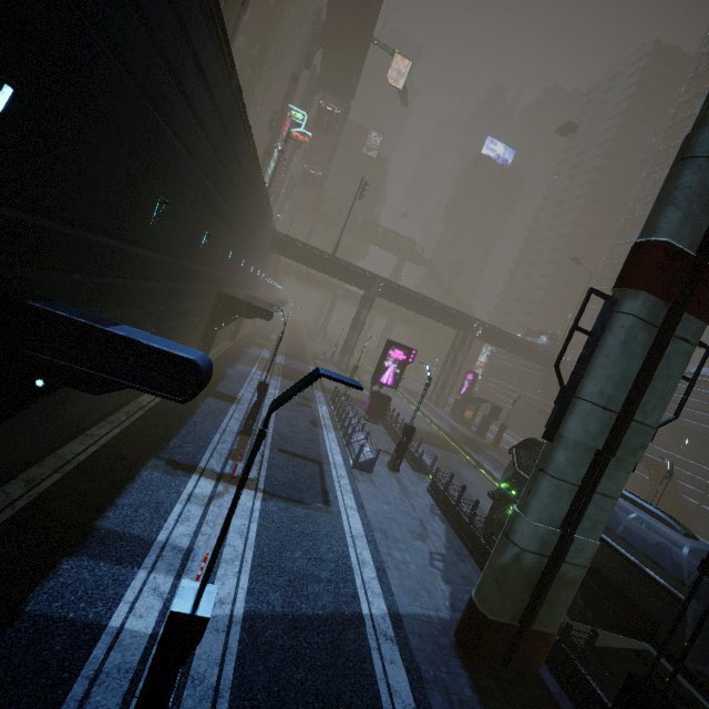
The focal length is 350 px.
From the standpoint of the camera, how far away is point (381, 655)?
7.50m

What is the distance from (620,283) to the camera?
776 cm

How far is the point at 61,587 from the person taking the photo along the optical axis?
6.31 metres

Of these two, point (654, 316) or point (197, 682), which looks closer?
point (197, 682)

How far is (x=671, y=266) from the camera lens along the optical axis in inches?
290

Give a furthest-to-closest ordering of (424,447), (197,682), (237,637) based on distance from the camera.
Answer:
1. (424,447)
2. (237,637)
3. (197,682)

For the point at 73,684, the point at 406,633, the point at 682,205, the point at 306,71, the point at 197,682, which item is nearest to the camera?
the point at 73,684

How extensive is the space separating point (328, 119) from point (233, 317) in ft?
170

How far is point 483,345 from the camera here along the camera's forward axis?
214 feet

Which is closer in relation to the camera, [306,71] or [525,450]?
[525,450]

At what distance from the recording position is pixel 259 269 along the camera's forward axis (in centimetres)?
4034

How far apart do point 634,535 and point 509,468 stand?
19.3m

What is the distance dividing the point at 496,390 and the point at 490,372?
15.0 ft

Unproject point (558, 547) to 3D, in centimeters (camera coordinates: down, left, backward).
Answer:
(437, -462, -802)

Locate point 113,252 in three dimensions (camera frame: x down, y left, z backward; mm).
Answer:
(-2509, 5899, -8680)

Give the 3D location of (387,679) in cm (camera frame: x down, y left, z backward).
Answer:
(644, -65, -702)

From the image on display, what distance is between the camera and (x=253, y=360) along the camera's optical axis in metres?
30.2

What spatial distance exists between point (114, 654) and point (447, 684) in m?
6.41

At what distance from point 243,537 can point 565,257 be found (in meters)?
86.5

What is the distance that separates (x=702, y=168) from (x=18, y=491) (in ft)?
52.8

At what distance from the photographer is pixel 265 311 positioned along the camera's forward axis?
22562 millimetres

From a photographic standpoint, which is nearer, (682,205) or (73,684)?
(73,684)

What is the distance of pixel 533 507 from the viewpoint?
7977mm
